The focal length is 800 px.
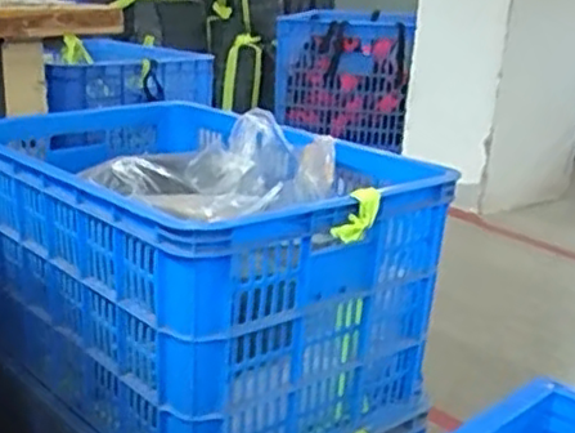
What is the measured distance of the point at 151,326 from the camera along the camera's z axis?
2.643 ft

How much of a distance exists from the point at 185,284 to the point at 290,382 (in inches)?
7.26

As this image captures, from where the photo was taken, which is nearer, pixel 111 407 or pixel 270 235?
pixel 270 235

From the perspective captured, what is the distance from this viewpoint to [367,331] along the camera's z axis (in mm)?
940

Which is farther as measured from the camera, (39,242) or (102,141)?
(102,141)

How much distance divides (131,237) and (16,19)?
51.4 centimetres

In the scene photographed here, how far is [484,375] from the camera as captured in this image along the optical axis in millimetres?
1716

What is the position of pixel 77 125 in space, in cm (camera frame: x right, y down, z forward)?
(-32.9, -14.3, 124.4)

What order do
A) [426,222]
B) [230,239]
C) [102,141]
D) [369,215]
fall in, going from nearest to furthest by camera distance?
[230,239], [369,215], [426,222], [102,141]

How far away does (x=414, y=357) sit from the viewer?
3.279ft

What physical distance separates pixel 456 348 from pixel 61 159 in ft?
3.20

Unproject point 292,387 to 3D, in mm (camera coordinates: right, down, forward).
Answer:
(6, 186, 865)

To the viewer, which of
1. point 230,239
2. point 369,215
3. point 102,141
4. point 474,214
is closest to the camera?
point 230,239

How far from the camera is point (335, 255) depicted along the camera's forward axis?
0.85 m

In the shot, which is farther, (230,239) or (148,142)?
(148,142)

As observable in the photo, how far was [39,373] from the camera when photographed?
3.309 ft

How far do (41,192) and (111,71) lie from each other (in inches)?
32.73

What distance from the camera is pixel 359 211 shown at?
84.0 centimetres

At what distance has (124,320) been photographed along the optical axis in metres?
0.86

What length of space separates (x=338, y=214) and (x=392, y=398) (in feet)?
0.97

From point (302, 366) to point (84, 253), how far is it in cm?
27.6

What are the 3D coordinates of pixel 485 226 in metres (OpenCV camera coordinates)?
(0.612, 0.033, 2.565)

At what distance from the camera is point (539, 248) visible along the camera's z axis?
2.47 m
